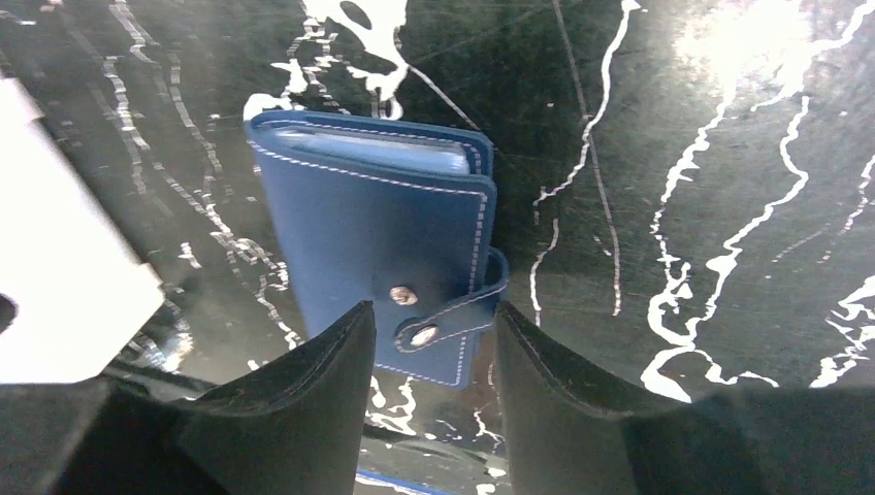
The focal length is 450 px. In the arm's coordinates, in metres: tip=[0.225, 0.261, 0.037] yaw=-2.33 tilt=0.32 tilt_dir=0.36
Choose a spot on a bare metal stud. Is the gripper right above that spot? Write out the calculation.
Bare metal stud: pixel (402, 296)
Spot straight below the gripper: (432, 309)
Offset right in the picture ~ -0.011 m
Offset up in the picture ~ 0.002 m
Picture right, in the arm's axes = (cos(yaw), sin(yaw)) = (cos(-2.33), sin(-2.33)) = (-0.688, -0.725)
Picture up, in the arm's axes = (-sin(yaw), cos(yaw)) = (0.725, -0.688)
Move = offset right * picture right + offset up * picture up = -0.011 * (-0.688, -0.725) + 0.002 * (0.725, -0.688) = (0.009, 0.007) m
Target = tip + move = (0.225, 0.261) + (0.009, 0.007) = (0.234, 0.268) m
Distance to move = sqrt(0.009**2 + 0.007**2) = 0.011 m
Lined up (within 0.02 m)? 0.011 < 0.02, so yes
